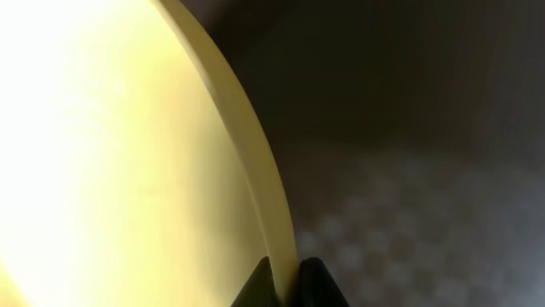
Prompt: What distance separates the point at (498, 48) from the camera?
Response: 6.3 inches.

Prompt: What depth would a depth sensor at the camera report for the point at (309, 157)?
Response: 8.4 inches.

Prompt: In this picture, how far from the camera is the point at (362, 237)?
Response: 7.8 inches.

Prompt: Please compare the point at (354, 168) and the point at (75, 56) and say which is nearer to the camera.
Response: The point at (75, 56).

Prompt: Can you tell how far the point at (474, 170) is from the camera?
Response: 6.6 inches.

